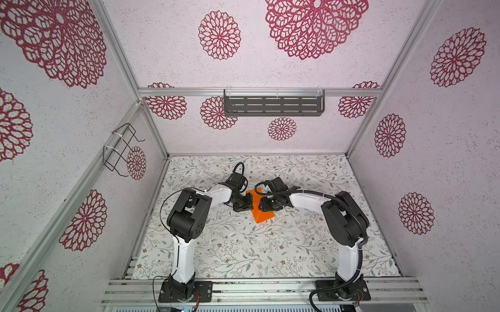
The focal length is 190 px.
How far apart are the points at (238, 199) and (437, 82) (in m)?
0.87
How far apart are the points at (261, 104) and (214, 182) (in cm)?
49.1
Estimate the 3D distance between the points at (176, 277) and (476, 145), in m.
1.01
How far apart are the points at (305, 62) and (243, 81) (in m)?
0.29
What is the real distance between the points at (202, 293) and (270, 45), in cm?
103.3
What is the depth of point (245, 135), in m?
1.19
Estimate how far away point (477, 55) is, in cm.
57.6
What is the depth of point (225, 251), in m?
0.86
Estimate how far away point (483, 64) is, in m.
0.57
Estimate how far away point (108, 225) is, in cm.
77.6
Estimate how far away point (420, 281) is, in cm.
77.5
